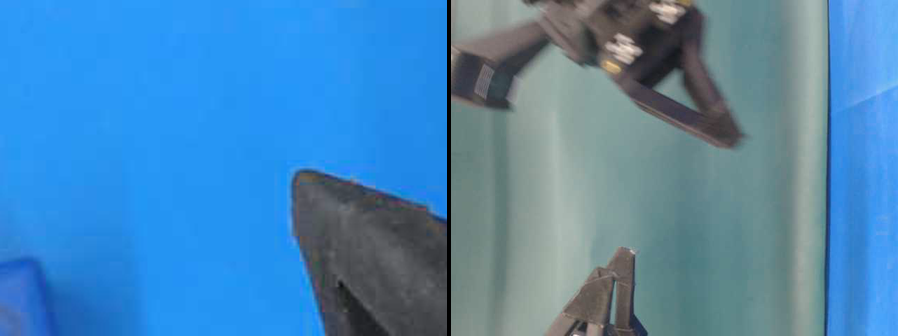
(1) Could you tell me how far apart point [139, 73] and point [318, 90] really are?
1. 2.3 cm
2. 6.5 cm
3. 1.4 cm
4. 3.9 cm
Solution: 2
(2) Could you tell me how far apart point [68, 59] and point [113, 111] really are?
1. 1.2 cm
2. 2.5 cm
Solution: 2
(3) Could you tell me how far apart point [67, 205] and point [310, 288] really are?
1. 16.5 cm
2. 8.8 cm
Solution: 2
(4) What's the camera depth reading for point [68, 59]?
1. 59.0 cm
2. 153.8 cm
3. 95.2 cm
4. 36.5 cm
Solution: 4
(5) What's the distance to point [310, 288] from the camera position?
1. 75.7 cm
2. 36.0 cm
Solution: 2
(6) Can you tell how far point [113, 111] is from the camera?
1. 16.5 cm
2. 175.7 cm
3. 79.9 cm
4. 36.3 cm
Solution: 4
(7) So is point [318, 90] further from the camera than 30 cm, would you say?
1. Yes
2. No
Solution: 1
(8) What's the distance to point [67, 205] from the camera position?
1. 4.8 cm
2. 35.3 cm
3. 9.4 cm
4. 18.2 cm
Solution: 2
